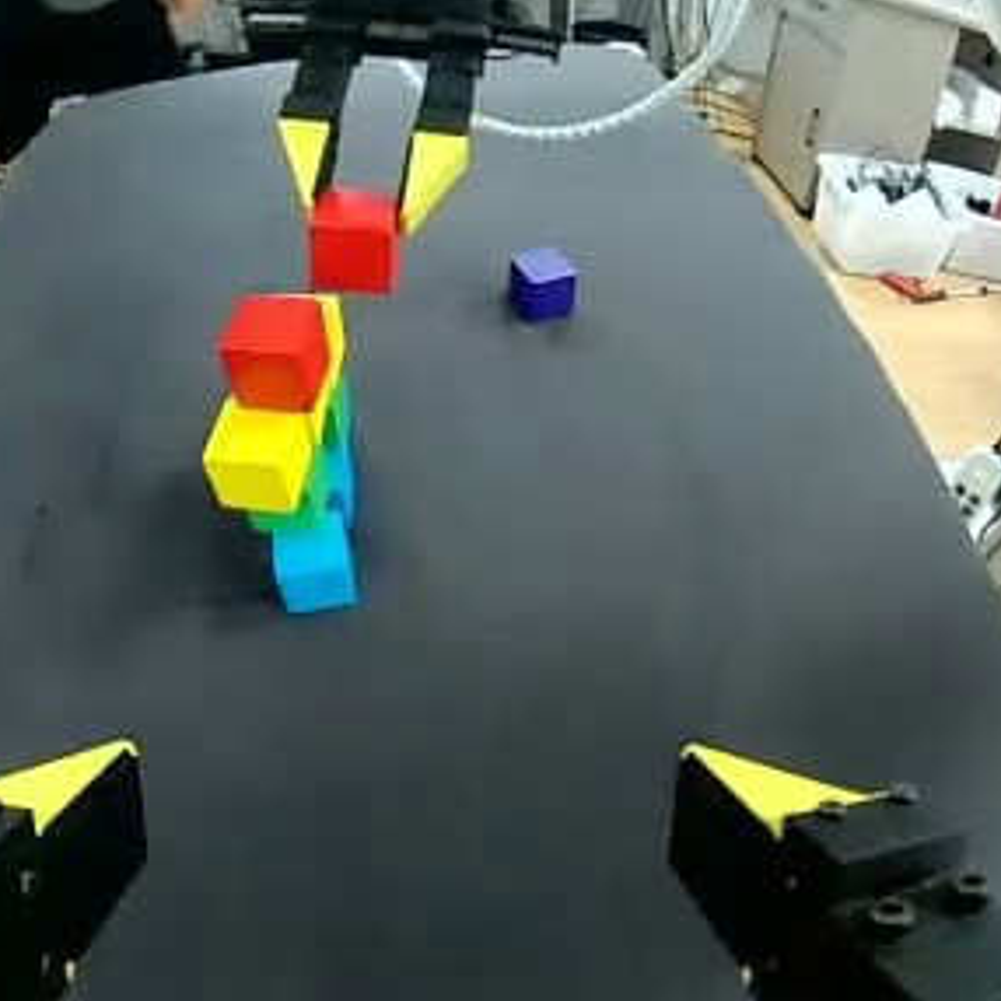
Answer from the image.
[request] If the gripper always grabs whichever remaining object is closest to the camera, would it grab the purple cube at 547,281 later than the red cube at 274,348?
[A] no
[B] yes
[reply] [B]
[request] To widen the gap between the purple cube at 547,281 and the blue cube at 313,558 by moving only the purple cube at 547,281, should it be shoved right or left in the image?
[A] right
[B] left
[reply] [A]
[request] To carry something from the yellow cube at 257,453 over to the purple cube at 547,281, which direction in the camera image does the arm travel, left or right?
[A] left
[B] right
[reply] [B]
